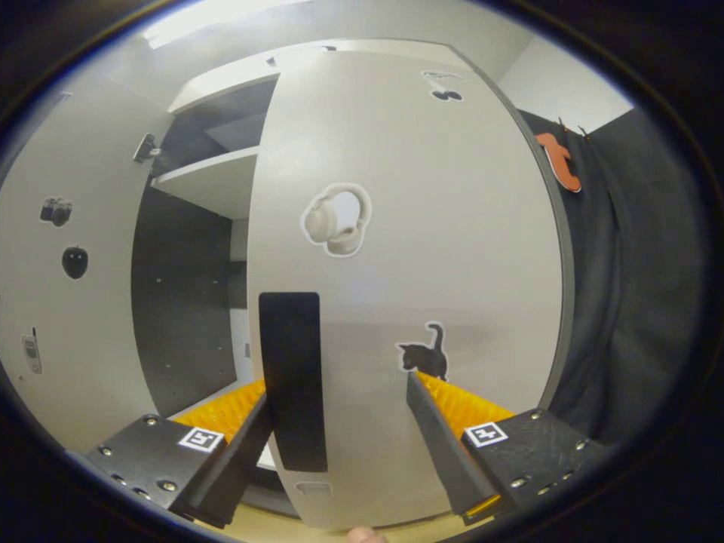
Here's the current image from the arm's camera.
In the comparison between the spot at (318,441) and the spot at (470,124), the closer to the camera is the spot at (318,441).
The spot at (470,124) and the spot at (366,157) are 12 cm apart.
Along the camera's viewing axis, the spot at (366,157) is 17 cm out.
Measured point to point, the spot at (318,441) and the spot at (480,289) are 16 cm apart.
